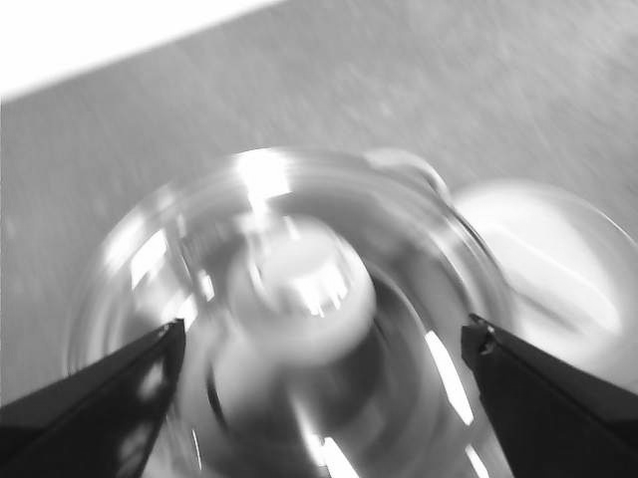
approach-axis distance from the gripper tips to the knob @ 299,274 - 2.9 inches
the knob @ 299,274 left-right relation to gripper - left
